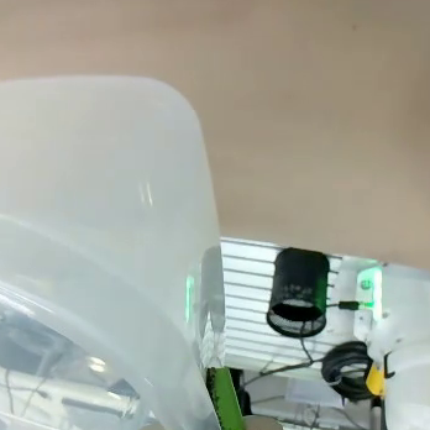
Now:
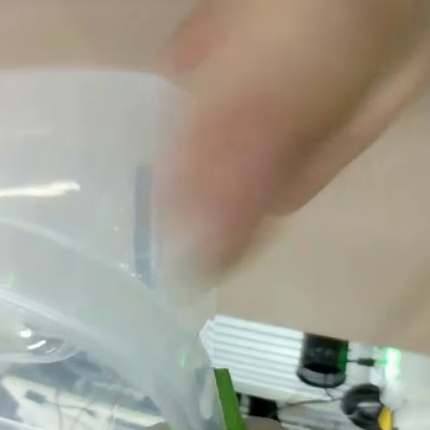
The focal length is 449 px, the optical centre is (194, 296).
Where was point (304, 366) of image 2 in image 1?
[276, 312]
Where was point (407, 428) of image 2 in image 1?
[405, 370]
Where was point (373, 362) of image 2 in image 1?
[358, 305]
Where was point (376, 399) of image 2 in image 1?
[362, 358]
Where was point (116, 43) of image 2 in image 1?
out of view
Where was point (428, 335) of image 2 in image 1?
[425, 235]
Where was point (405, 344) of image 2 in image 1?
[398, 250]
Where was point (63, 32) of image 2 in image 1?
out of view
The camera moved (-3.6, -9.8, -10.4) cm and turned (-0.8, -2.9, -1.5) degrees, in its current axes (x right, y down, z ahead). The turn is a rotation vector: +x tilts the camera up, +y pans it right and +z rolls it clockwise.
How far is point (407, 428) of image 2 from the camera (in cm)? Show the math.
Same point in image 1: (405, 370)
Lens distortion: too large to triangulate
Depth: about 55.2 cm
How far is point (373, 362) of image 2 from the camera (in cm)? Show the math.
Same point in image 1: (358, 305)
Lens distortion: too large to triangulate
Depth: about 68.5 cm
